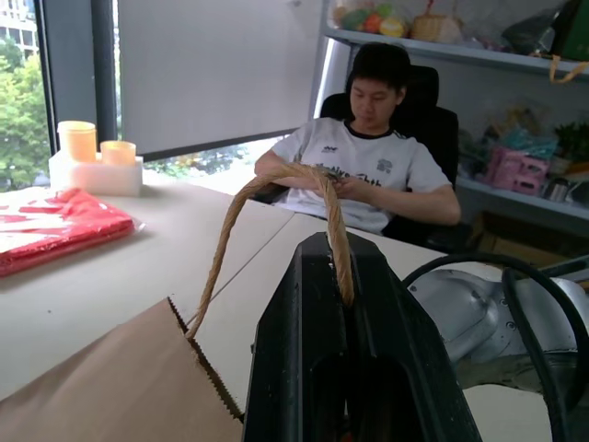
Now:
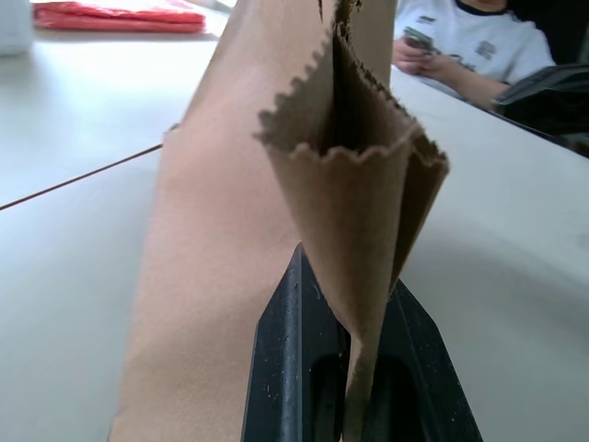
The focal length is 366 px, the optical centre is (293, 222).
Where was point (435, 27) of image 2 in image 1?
[339, 154]
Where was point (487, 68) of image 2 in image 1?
[389, 180]
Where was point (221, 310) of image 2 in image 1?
out of view
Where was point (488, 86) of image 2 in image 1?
[394, 196]
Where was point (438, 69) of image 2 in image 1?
[350, 191]
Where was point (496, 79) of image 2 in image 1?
[400, 188]
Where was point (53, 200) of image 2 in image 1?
out of view
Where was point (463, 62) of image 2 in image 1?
[369, 178]
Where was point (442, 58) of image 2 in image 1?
[350, 181]
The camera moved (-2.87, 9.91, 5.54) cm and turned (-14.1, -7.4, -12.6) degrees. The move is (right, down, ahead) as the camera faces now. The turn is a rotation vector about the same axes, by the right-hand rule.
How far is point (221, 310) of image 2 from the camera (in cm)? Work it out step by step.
Same point in image 1: out of view, so can't triangulate
Depth: about 10.9 cm
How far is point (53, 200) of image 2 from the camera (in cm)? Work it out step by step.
Same point in image 1: out of view, so can't triangulate
Depth: about 19.9 cm
